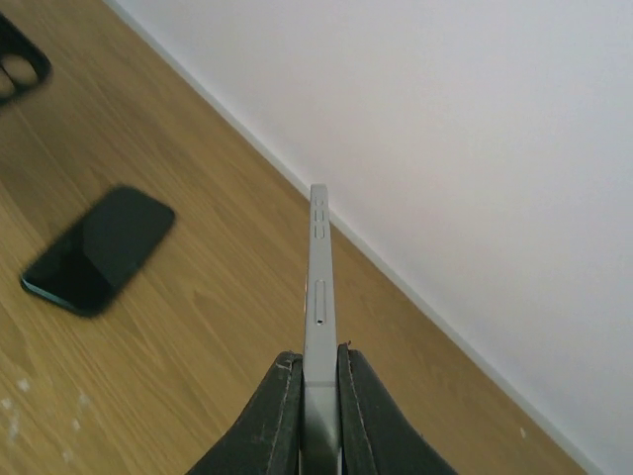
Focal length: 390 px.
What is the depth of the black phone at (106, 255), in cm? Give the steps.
Actual size ≈ 7.8 cm
Edges: (70, 226), (131, 276)
Size in pixels = √((131 − 70)² + (276 − 226)²) = 79 px
Distance from the camera = focal length × actual size ÷ size in pixels = 390 × 7.8 ÷ 79 = 38.5 cm
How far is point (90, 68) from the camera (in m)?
0.532
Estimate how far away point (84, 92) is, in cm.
50.2
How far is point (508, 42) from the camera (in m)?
0.362
